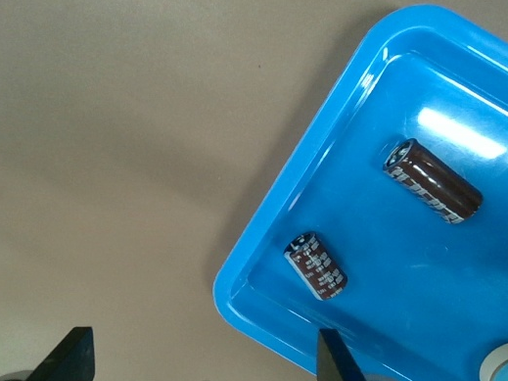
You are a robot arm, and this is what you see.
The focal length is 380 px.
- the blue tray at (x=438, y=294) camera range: 11.9 inches
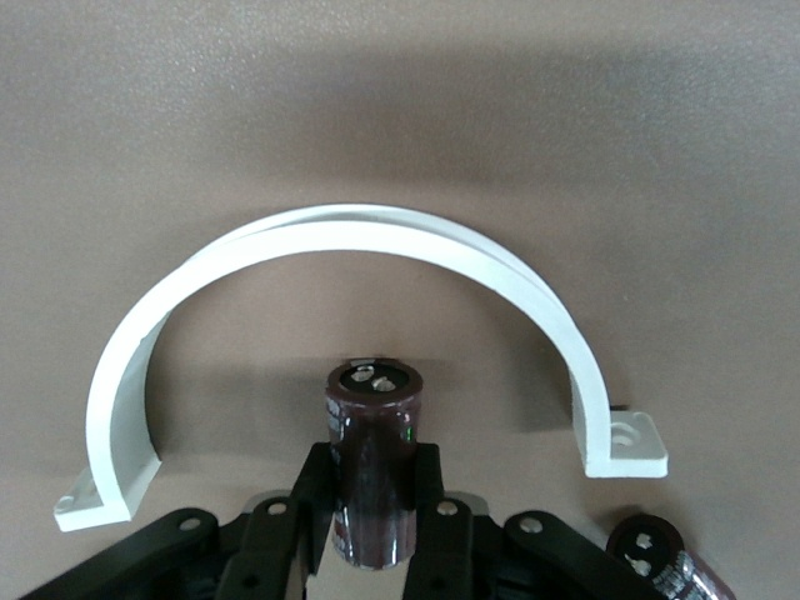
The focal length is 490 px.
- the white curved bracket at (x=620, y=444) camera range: 6.1 inches
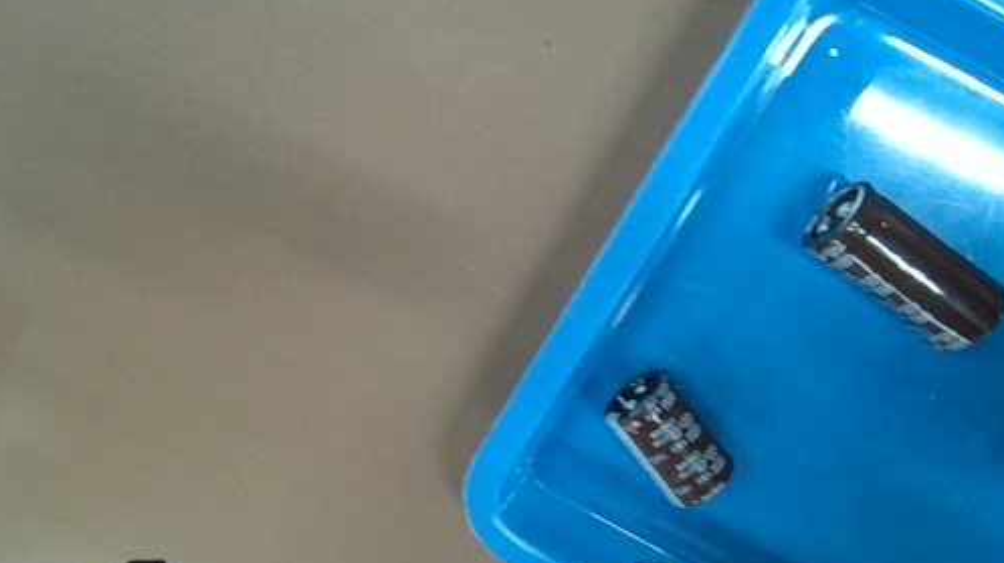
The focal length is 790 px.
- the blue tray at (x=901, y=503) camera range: 12.3 inches
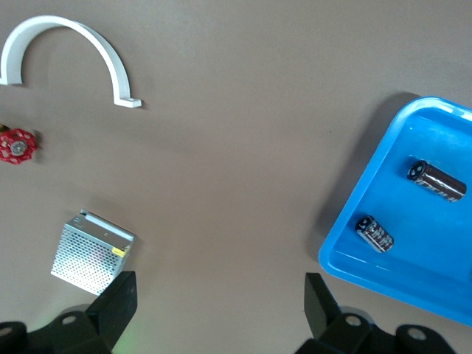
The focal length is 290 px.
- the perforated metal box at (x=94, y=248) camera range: 17.1 inches
